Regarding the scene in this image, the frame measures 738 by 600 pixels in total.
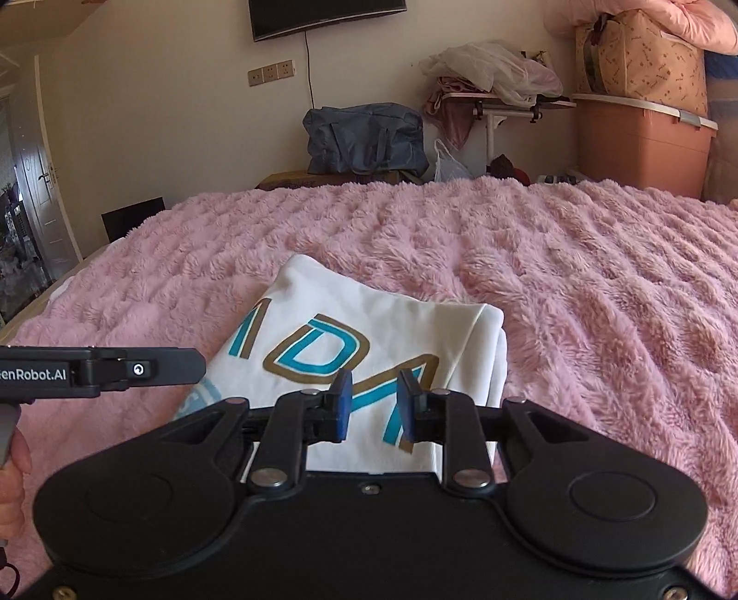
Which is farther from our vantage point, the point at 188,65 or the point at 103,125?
the point at 103,125

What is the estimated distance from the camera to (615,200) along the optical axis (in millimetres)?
557

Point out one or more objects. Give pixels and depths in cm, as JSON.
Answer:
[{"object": "folded white sweatshirt", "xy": [349, 341], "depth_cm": 27.9}, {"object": "pink bed", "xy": [577, 286], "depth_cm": 32.3}]

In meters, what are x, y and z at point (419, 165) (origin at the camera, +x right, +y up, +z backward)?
(0.217, 0.570, -1.391)

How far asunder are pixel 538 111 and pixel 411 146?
1.861 ft

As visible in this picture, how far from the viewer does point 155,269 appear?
51.2 centimetres

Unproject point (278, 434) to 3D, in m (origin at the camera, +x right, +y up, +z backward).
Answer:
(-0.020, -0.031, -0.072)

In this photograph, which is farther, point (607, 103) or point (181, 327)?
point (607, 103)

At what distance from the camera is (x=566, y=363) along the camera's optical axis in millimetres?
251

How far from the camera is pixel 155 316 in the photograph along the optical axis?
39.3 centimetres

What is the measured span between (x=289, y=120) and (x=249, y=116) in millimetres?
233

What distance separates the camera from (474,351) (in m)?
0.238

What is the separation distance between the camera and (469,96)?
1055 millimetres

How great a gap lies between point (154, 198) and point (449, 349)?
2.228m

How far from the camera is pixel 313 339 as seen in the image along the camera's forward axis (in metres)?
0.277

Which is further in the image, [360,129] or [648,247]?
[360,129]

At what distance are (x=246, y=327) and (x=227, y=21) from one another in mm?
1869

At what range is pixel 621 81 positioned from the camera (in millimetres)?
717
